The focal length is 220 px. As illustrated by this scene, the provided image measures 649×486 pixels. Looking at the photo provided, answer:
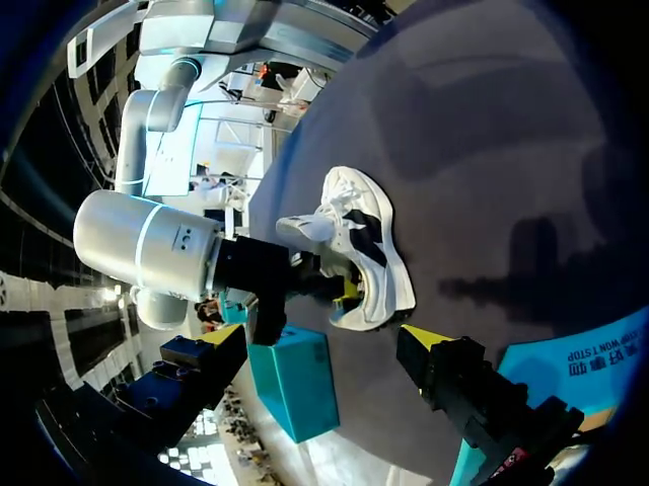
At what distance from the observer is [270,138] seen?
3069 mm

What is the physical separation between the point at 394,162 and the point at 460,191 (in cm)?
12.8

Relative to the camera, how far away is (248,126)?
10.015ft

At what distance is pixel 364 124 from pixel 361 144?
0.04m

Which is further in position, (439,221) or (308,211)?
(308,211)

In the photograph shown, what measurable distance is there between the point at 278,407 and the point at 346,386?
338 mm

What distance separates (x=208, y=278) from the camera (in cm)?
19.2

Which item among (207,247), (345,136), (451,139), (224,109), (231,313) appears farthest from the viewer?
(224,109)

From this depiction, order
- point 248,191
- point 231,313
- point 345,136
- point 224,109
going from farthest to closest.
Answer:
point 248,191
point 224,109
point 231,313
point 345,136

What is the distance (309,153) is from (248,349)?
2.333ft

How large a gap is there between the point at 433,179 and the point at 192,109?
2328mm

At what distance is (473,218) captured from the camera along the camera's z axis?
218mm

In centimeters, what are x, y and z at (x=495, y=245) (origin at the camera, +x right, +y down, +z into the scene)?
(20.4, -0.3, 19.3)

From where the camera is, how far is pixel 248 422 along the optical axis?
6.20 metres

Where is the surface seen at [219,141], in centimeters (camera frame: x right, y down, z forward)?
(-175.9, -182.9, 303.3)

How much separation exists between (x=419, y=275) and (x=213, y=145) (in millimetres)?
3705

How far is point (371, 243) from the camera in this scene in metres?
0.29

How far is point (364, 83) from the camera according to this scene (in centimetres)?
35.6

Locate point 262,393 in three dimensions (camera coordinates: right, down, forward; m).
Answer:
(-0.238, 0.573, 0.681)

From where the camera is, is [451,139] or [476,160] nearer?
[476,160]

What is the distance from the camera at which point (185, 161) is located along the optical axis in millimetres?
1665

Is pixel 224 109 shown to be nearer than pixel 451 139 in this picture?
No

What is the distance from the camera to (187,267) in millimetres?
172
